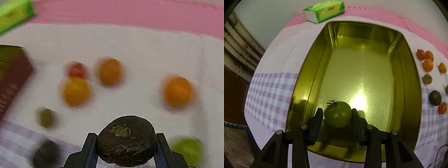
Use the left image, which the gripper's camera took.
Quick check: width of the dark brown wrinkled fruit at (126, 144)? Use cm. 3.5
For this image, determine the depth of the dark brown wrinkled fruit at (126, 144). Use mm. 98
